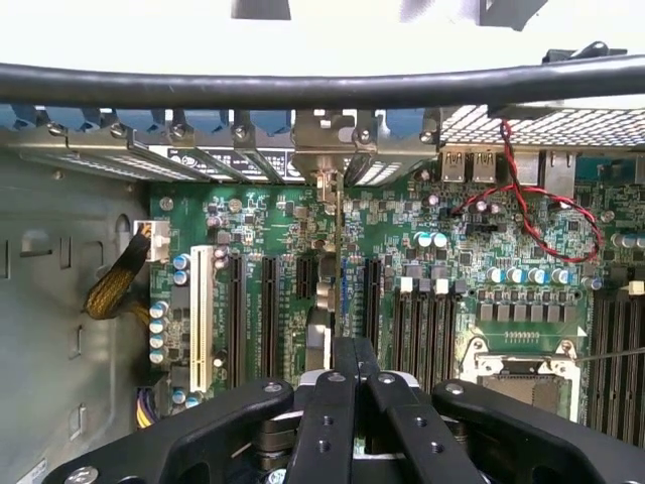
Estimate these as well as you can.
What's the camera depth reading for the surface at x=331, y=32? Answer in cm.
8.7 centimeters

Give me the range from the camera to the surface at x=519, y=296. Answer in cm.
24.3 centimeters

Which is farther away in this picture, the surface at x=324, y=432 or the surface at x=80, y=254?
The surface at x=80, y=254

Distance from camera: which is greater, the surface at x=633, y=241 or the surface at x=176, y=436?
The surface at x=633, y=241

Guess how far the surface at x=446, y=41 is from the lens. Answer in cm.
8.7 centimeters

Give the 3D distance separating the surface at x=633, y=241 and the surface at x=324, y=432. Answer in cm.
24.5 centimeters

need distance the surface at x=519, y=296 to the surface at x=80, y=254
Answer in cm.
24.4 centimeters

